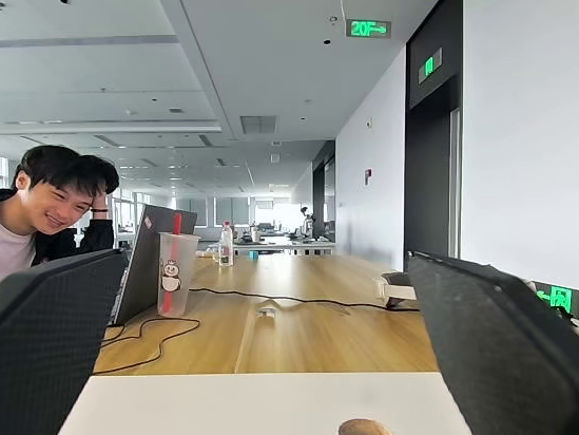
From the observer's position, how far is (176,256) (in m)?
0.62

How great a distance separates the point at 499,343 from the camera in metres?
0.06

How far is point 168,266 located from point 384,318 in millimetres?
435

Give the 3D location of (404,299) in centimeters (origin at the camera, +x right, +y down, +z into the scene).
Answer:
(24.5, 17.5, 68.1)

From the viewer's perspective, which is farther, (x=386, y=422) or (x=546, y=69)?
(x=546, y=69)

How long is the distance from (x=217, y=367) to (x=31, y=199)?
2.148ft

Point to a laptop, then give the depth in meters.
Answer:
(152, 259), 0.616 meters

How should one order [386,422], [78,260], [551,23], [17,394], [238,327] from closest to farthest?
[17,394], [78,260], [386,422], [238,327], [551,23]

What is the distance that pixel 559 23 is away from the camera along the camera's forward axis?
134.0cm

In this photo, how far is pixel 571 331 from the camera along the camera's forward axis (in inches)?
2.01

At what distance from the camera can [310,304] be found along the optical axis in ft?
2.35

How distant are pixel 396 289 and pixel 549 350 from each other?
65.9 cm

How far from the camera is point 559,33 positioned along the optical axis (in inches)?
52.82

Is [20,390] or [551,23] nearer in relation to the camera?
[20,390]

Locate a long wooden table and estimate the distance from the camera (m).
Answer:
(284, 333), 0.531 m

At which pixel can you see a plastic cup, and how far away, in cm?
[175,273], 61.5 cm

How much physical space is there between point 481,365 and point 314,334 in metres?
0.49

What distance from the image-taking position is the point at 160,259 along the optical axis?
0.62m

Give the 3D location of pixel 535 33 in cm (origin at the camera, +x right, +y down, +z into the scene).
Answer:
(104.0, -77.6, 145.6)

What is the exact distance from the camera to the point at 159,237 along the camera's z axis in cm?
61.7
